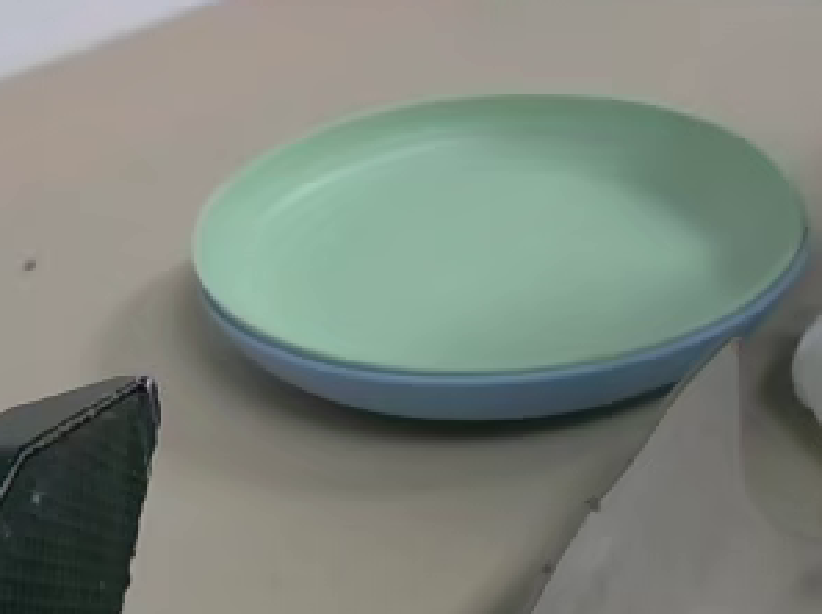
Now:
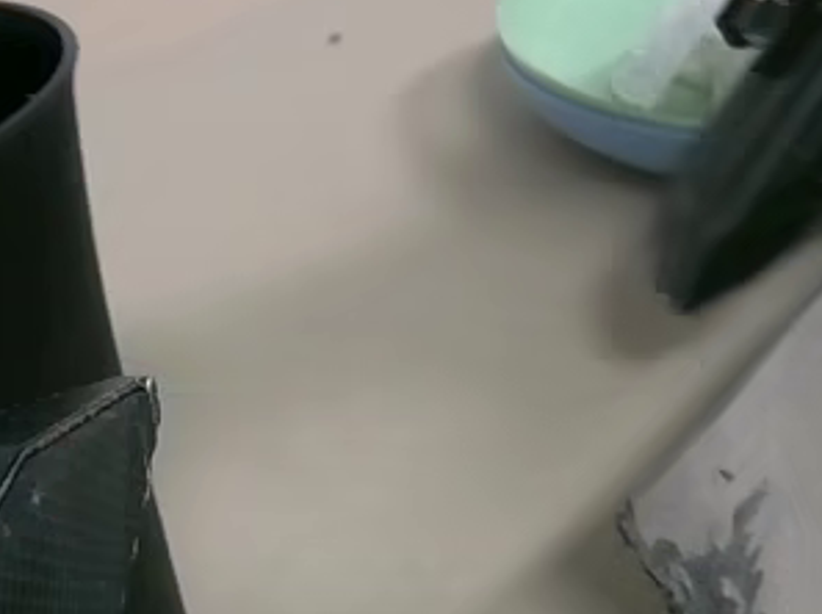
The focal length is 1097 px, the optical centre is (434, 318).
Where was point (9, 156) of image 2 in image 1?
moved
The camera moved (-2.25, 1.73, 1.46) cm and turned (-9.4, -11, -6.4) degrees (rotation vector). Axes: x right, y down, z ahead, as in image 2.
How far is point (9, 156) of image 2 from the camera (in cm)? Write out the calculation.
In image 1: it moved, so can't triangulate
Depth ≈ 11.3 cm
